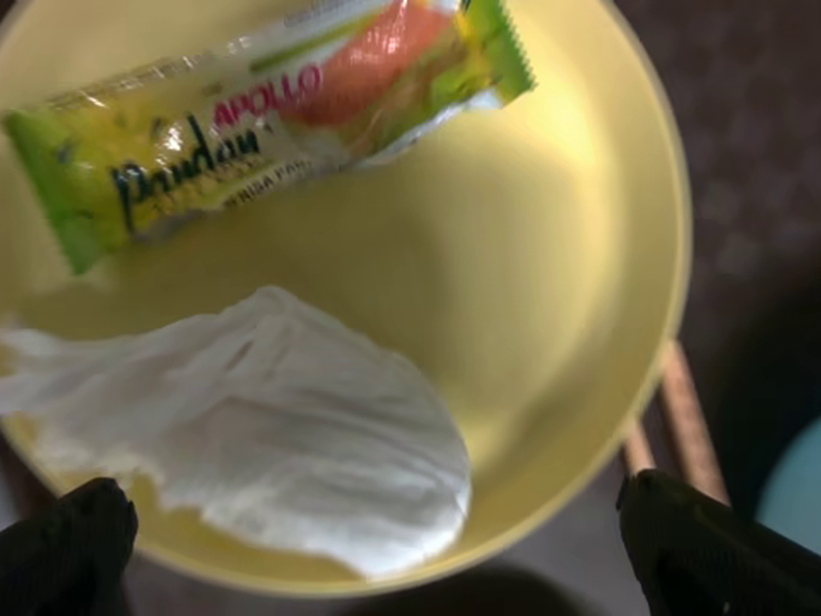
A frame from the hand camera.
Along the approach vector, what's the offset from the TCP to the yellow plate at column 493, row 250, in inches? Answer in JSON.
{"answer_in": 3.0}
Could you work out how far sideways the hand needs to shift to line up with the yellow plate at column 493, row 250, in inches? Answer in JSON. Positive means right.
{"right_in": 1.4}
